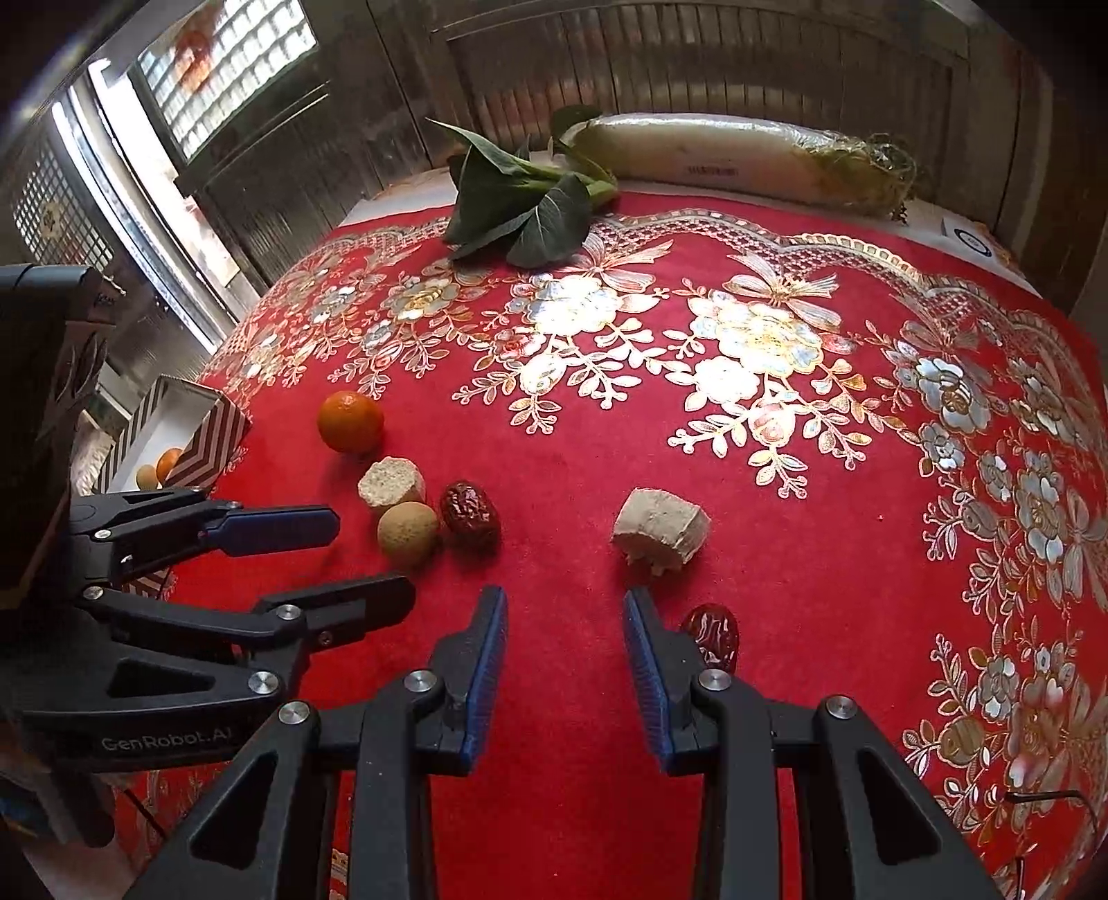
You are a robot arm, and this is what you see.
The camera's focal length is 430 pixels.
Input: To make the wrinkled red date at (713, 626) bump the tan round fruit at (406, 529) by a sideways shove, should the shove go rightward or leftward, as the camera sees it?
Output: Leftward
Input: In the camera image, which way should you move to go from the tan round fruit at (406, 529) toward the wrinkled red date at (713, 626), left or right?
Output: Right
